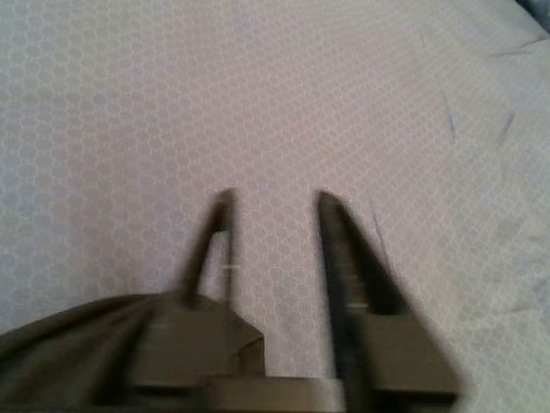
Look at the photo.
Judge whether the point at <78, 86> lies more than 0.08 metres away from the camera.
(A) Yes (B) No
(A)
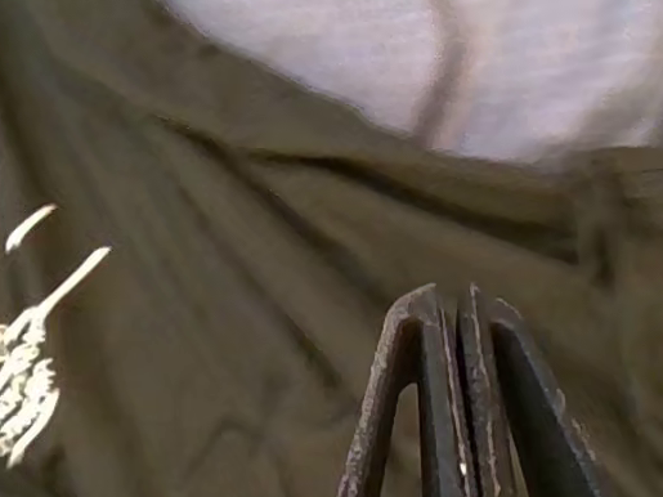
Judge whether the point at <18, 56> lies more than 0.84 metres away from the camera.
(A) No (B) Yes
(A)
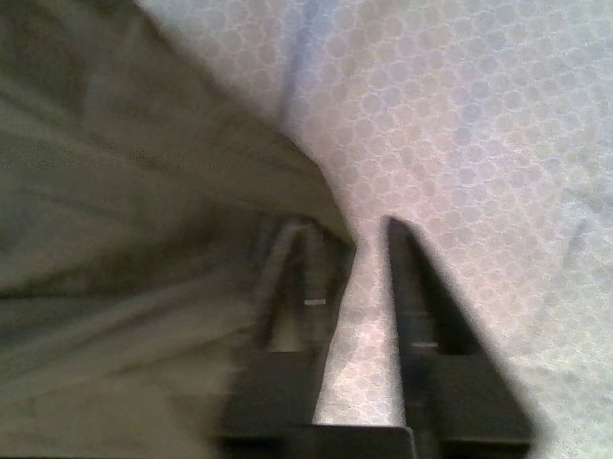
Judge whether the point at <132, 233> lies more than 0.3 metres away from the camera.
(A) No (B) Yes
(A)
